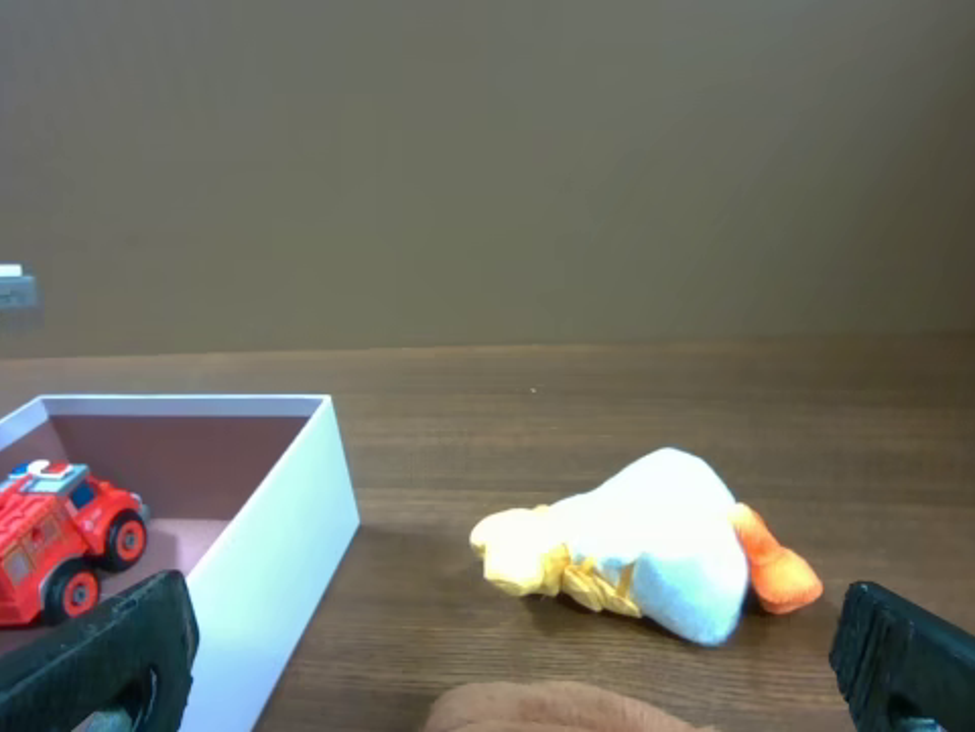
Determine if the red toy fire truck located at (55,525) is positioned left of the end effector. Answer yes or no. Yes.
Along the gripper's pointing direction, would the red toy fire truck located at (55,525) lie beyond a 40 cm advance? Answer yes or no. No.
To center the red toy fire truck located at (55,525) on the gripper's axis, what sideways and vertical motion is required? 24.2 cm left and 14.3 cm down.
